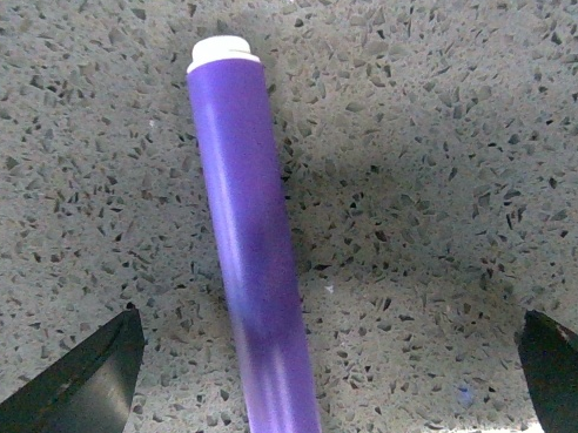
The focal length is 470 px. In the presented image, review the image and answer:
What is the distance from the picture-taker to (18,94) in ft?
0.341

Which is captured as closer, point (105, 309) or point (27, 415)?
point (27, 415)

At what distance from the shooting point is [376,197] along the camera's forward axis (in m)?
0.104

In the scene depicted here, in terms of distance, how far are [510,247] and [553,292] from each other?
0.047 ft

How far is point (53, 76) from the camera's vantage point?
10.4 cm

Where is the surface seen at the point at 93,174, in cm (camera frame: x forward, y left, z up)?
(10.4, 4.4, 0.9)

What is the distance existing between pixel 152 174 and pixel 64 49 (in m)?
0.034

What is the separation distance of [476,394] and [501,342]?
0.013 metres

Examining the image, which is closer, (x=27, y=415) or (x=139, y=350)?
(x=27, y=415)

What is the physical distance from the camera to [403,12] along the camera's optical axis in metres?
0.102

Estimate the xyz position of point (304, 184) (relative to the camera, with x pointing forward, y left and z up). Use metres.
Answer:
(0.104, -0.003, 0.007)

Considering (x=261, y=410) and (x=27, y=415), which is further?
(x=261, y=410)

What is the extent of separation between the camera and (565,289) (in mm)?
103

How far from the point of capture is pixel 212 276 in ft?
0.345

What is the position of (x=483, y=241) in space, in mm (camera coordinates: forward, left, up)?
(103, -43, -5)

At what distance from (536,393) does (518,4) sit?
8.3 cm

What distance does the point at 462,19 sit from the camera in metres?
0.101

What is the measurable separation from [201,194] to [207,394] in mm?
46

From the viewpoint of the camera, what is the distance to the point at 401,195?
10.4cm

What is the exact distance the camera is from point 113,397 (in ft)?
0.287

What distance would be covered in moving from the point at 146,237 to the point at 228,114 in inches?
1.37
